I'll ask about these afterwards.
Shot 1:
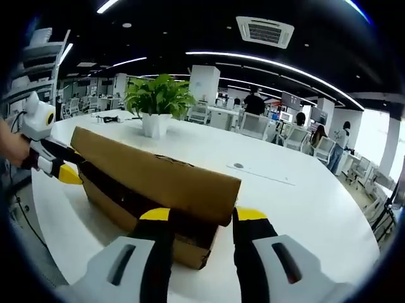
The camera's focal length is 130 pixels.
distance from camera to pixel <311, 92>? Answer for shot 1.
The depth is 4.041 meters.
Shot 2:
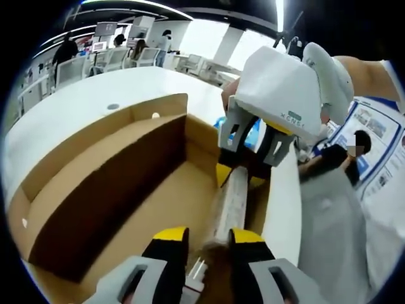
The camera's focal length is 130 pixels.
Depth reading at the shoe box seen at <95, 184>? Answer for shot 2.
0.090 meters or so.
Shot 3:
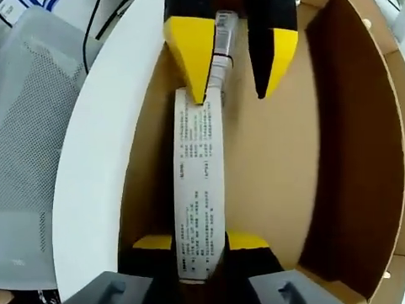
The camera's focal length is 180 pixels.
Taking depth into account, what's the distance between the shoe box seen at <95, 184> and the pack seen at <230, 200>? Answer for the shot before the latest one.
Straight line: 0.143 meters.
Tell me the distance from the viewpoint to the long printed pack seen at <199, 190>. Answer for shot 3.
0.094 meters or so.
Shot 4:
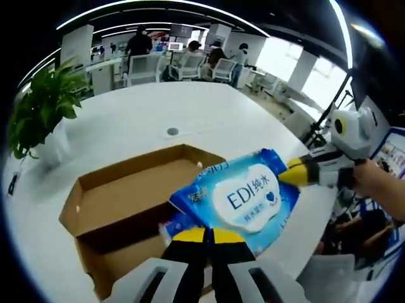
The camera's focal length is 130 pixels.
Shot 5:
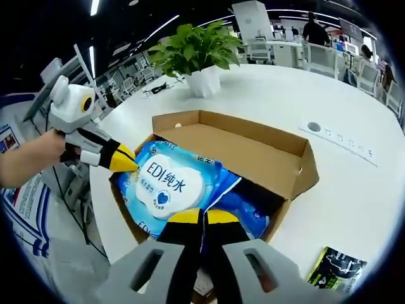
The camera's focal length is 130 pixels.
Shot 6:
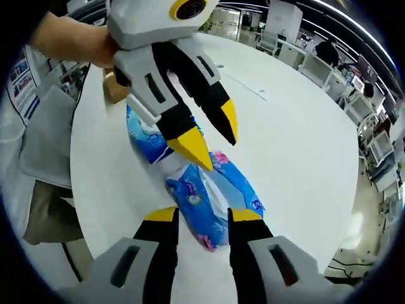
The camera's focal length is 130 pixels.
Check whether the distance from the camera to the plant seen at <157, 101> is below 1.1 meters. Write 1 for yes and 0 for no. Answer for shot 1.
1
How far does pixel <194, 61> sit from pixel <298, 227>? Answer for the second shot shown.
Best guess: 4.822 meters.
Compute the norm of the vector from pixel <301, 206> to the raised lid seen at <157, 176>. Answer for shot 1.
Roughly 0.425 meters.
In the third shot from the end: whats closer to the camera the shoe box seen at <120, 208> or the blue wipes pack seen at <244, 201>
The blue wipes pack is nearer.
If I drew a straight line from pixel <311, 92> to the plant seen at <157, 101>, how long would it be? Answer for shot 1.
Estimated: 6.545 meters.
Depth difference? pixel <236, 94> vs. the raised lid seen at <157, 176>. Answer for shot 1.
by 5.204 meters
